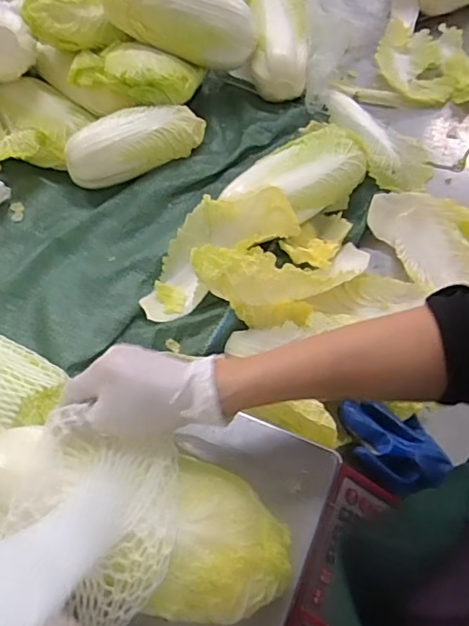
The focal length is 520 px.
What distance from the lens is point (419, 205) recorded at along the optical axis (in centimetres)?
70.2

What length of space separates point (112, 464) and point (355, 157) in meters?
0.520

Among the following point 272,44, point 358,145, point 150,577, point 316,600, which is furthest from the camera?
point 272,44

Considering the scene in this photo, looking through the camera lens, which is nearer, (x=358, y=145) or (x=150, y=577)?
(x=150, y=577)

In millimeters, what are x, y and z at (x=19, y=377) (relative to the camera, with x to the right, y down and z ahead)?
(-209, 63, 505)

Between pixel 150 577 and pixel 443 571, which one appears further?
pixel 150 577

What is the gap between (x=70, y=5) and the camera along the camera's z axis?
0.753m

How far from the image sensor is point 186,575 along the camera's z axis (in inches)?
13.41

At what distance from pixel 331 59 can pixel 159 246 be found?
0.374 meters

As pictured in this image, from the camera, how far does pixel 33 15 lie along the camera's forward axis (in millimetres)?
757

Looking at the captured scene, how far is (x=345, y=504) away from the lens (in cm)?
47.2

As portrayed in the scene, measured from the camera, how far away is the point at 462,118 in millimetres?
847

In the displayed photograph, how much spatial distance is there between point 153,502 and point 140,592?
55 millimetres

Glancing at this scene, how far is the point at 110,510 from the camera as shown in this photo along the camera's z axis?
1.151ft

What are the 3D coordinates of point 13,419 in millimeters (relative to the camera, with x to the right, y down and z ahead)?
(-202, 97, 475)

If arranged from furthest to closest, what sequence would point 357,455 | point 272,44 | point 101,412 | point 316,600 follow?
1. point 272,44
2. point 357,455
3. point 316,600
4. point 101,412

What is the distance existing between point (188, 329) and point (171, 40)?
1.461 feet

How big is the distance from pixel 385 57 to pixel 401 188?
310mm

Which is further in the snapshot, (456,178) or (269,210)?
(456,178)

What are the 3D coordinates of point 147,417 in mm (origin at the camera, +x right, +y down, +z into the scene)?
(-62, 74, 370)

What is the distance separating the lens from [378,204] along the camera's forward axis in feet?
2.314

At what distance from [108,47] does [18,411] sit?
1.888 feet

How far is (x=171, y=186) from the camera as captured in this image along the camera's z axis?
74.9 centimetres
